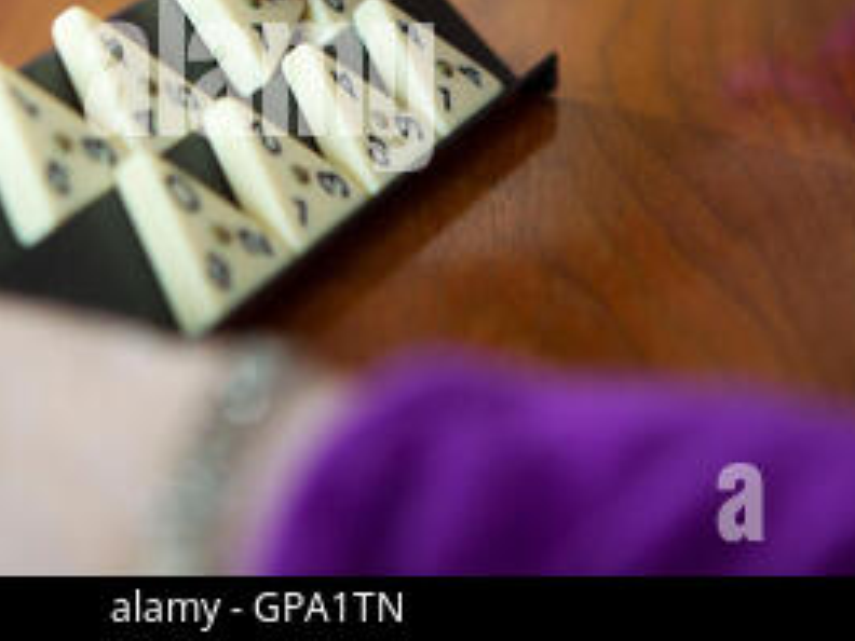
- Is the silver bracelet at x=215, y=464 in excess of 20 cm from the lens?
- yes
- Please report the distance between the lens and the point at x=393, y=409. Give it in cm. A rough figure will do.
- 32 cm
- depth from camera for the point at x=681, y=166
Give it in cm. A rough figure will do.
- 49 cm
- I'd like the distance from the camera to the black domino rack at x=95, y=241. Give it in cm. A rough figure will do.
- 40 cm
